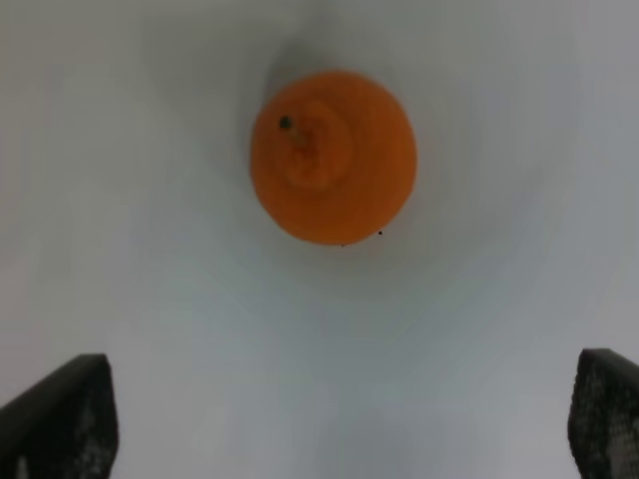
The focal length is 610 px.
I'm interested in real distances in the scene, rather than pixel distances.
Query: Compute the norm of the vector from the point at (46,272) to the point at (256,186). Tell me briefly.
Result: Around 13.8 cm.
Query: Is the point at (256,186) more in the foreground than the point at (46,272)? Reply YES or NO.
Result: YES
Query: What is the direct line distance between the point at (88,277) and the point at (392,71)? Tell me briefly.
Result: Roughly 20.5 cm in a straight line.
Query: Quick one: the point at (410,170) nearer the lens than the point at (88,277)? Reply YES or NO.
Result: YES
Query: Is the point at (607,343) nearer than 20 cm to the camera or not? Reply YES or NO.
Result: NO
